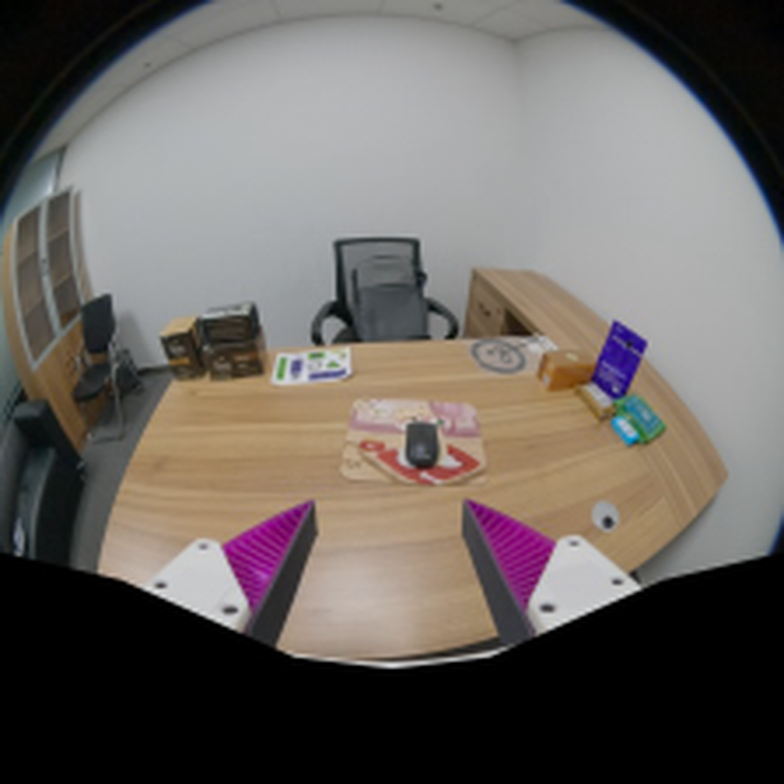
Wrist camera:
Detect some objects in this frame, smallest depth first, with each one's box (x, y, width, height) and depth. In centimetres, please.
black computer mouse: [406, 420, 35, 49], 54.1 cm
green packet: [616, 396, 49, 48], 57.0 cm
brown cardboard box: [161, 315, 42, 63], 61.5 cm
black cardboard box: [200, 301, 59, 45], 62.3 cm
brown cardboard box: [203, 329, 63, 53], 66.3 cm
brown cardboard box: [539, 350, 56, 42], 66.4 cm
black office chair: [312, 238, 146, 108], 130.7 cm
gray backpack: [350, 256, 80, 87], 131.4 cm
wooden cabinet: [462, 270, 77, 70], 134.3 cm

